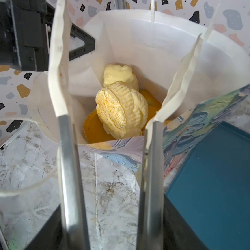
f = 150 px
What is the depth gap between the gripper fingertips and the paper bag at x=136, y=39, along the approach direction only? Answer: 18.6 centimeters
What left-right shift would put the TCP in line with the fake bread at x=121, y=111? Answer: Right: 1.0 centimeters
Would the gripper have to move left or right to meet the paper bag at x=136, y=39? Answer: Right
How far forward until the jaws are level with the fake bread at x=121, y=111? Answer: 11.9 centimeters
